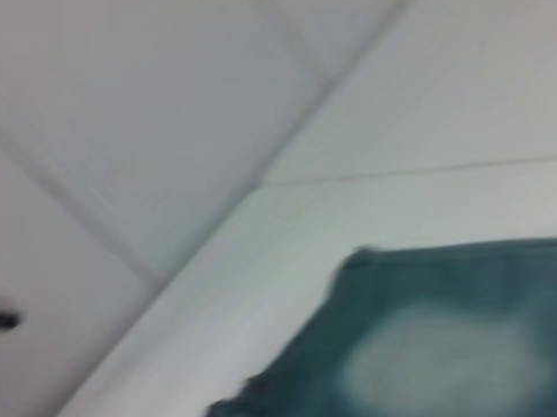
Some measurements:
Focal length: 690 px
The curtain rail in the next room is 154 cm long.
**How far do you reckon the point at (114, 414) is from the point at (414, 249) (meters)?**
about 0.398 metres

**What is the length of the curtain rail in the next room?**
154 cm

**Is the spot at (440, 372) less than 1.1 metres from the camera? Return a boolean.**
true

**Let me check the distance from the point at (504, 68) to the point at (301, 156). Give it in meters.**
about 0.312 metres

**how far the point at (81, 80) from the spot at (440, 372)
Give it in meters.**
about 0.610 metres

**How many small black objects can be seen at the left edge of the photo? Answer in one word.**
One

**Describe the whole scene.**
The photo is blurry and mostly shows pale, whitish surfaces divided by thin seams. A dark teal, cloth-like item with a hazy pale patch fills the lower right. A small black object pokes in at the left edge.

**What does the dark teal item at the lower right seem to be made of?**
Fabric, by the look of it

